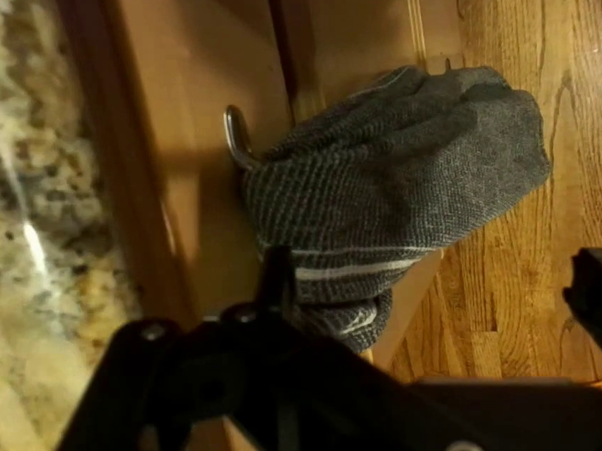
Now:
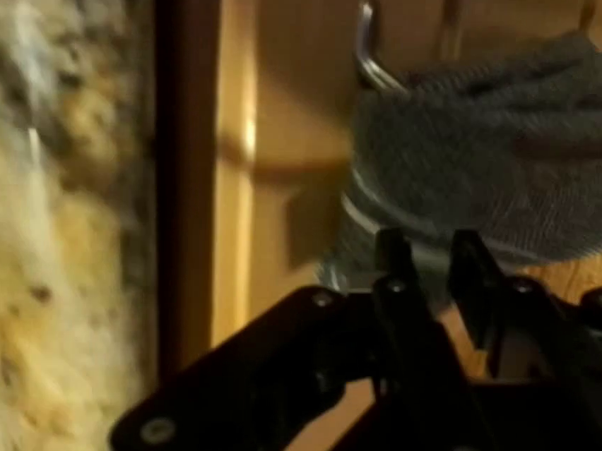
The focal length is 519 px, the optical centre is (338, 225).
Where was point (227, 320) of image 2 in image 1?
hidden
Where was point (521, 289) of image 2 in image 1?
on the gripper
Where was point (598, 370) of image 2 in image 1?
on the gripper
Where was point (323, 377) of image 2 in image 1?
on the gripper
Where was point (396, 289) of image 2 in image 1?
on the gripper
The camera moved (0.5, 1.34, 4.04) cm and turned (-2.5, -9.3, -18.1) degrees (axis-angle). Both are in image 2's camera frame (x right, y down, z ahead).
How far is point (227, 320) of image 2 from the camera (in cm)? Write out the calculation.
Same point in image 1: hidden, so can't triangulate
Depth by eye: about 16.8 cm
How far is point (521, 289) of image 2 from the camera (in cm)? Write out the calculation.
Same point in image 1: it moves with the camera, so can't triangulate
Depth by eye: about 12.7 cm
